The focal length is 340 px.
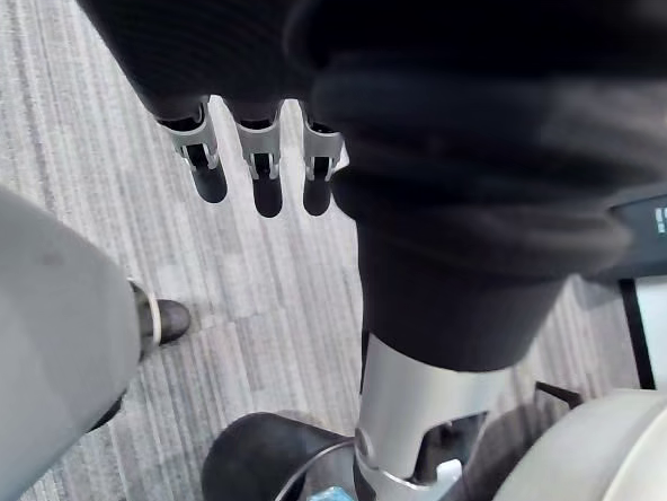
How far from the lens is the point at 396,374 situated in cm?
6.8

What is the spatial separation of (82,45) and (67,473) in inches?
22.77

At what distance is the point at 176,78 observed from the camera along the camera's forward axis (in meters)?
0.07

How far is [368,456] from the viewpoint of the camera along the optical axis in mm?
84

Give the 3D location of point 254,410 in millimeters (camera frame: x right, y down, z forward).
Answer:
(-130, 261, 552)

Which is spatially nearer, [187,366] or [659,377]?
[187,366]

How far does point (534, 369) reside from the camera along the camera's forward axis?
0.99 metres

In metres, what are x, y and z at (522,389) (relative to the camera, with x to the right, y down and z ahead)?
(0.529, 0.390, 0.947)

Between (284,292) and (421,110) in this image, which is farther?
(284,292)

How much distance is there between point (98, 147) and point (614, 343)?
1718mm

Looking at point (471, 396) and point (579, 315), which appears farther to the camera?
point (579, 315)

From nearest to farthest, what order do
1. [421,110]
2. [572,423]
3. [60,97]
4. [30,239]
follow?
[421,110] → [30,239] → [60,97] → [572,423]

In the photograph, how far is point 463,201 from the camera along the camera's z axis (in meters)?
0.05

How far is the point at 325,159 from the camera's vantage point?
0.433ft

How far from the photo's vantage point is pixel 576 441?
0.61 metres

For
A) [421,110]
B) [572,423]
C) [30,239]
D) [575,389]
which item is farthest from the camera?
[575,389]

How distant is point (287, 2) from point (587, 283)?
1529mm

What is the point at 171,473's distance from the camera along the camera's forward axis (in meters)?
0.48

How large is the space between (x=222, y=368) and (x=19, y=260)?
16.89 inches

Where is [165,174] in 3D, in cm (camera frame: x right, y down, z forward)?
(-25.7, -11.6, 52.4)

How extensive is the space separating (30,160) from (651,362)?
1.92 meters

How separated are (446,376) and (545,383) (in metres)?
1.15

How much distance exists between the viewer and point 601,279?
1308 mm
